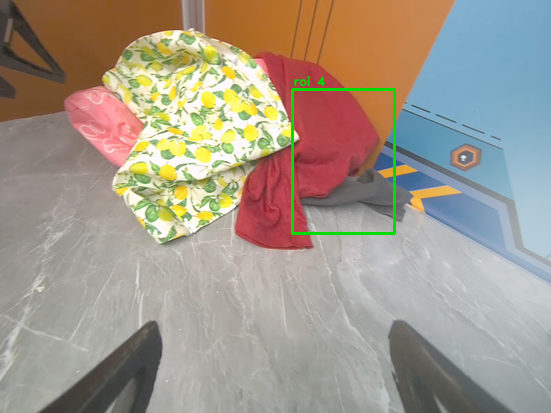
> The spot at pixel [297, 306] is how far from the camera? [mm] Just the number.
284
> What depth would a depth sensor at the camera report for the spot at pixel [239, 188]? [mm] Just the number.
366
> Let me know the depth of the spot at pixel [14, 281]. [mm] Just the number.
249
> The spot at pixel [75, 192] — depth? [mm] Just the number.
347
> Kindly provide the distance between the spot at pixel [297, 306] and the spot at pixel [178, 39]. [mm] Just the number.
388
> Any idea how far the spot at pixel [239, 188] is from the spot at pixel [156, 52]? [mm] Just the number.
245
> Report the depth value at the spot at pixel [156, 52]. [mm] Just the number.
365
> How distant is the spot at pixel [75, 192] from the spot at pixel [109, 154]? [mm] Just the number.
71
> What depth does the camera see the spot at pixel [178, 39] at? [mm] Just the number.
337
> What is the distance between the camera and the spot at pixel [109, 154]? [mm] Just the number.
358
